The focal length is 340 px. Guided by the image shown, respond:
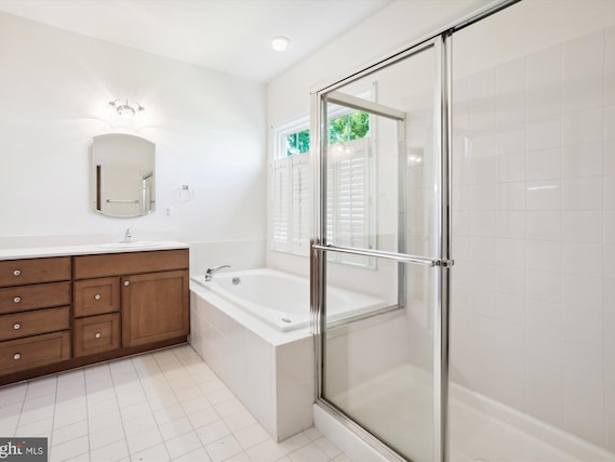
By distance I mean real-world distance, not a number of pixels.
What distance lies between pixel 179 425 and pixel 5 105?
257 centimetres

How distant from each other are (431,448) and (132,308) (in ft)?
7.42

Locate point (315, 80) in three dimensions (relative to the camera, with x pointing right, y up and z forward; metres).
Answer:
(0.07, 1.37, 3.06)

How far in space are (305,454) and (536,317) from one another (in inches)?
51.8

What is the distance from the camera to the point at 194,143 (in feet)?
10.9

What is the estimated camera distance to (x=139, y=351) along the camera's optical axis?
270cm

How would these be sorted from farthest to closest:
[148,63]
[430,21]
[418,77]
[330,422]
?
[148,63]
[430,21]
[330,422]
[418,77]

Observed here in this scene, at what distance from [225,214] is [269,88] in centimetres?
148

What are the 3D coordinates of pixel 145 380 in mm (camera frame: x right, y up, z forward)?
(-1087, -1004, 2297)

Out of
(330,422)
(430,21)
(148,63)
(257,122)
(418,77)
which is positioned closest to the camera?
(418,77)

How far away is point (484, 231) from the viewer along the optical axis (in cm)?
184

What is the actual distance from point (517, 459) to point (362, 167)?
5.26ft

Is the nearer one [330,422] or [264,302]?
[330,422]

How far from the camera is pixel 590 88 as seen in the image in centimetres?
143

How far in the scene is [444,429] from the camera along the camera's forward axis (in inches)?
47.2

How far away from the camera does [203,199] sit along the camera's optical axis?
3.40m

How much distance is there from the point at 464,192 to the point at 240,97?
8.57 ft

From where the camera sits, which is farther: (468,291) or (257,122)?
(257,122)

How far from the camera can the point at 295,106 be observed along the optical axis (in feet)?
10.9

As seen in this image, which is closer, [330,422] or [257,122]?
[330,422]

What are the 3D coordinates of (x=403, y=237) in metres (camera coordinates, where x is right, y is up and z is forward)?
(0.44, -0.03, 1.52)

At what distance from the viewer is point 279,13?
2454 mm

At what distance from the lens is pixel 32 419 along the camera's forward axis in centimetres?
187
